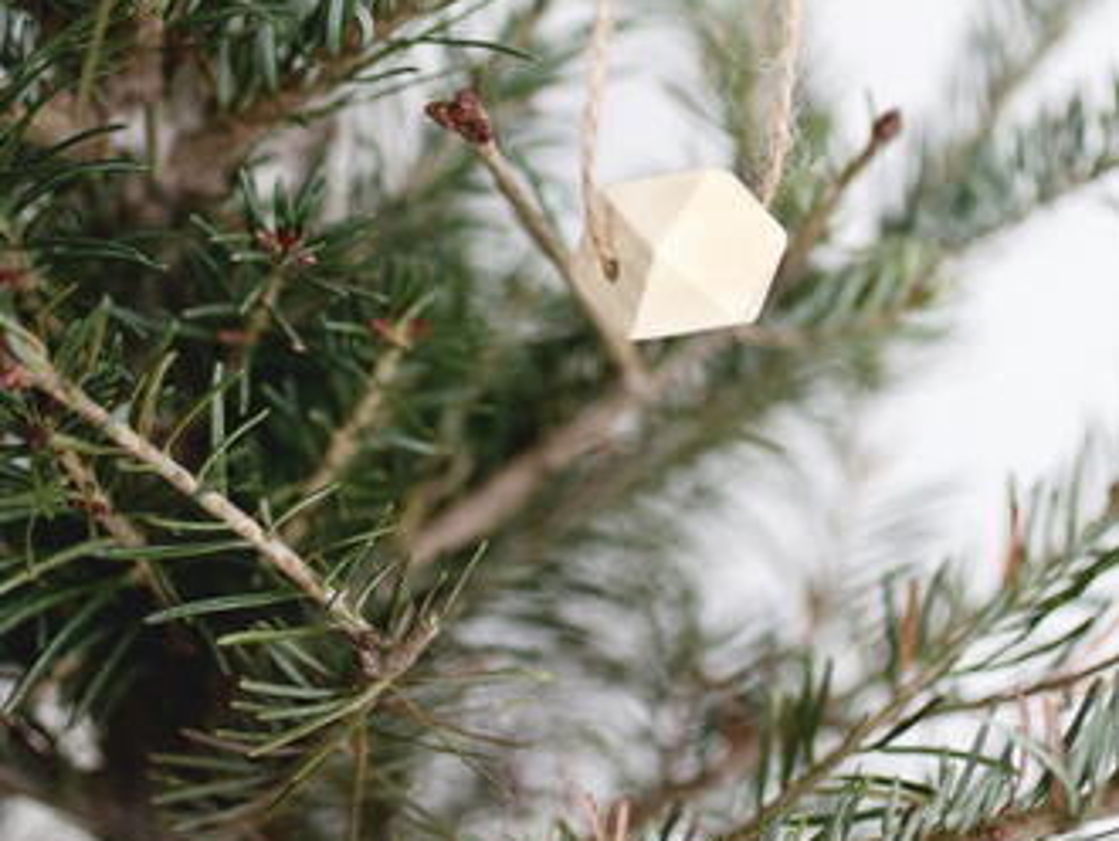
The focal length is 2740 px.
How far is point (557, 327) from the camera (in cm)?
49.9
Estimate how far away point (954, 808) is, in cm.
36.8
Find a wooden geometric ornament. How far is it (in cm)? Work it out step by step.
Location: (683, 256)
Opposite edges: (578, 283), (784, 232)
Size in the image = √((784 − 578)² + (283 − 232)²) = 212 px
Actual size ≈ 3.0 cm
Distance = focal length × actual size / size in the image = 2740 × 3.0 / 212 = 38.8 cm
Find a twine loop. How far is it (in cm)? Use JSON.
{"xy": [608, 5], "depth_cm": 36.1}
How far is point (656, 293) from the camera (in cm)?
38.2
